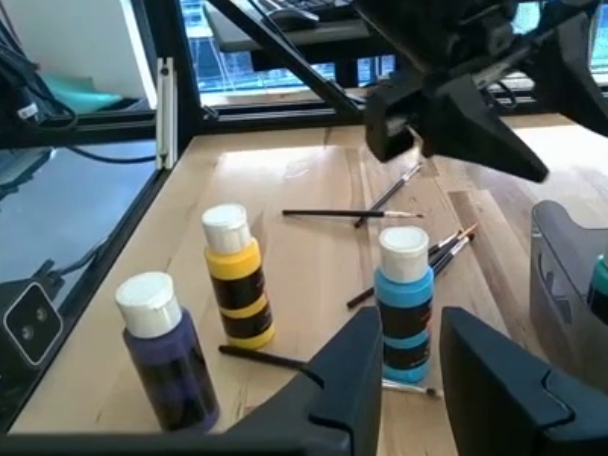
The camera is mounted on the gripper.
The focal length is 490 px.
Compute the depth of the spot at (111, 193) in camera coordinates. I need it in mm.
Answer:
Estimated at 2631 mm.
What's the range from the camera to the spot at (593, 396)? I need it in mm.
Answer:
It's 59 mm away.
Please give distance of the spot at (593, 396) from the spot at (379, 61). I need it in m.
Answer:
Best guess: 1.059 m.
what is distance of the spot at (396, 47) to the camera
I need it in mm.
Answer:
Approximately 336 mm.
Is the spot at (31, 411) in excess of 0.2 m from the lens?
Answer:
yes
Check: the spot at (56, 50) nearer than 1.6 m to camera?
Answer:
no
